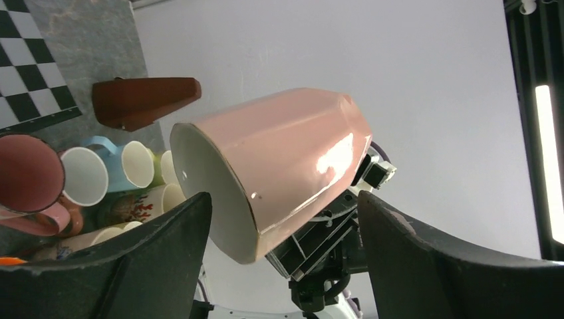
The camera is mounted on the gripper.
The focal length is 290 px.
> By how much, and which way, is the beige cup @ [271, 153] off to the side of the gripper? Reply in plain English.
0.2 inches to the left, roughly.
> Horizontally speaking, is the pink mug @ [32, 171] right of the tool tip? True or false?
False
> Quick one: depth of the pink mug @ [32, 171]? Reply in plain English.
About 12.4 inches from the camera.
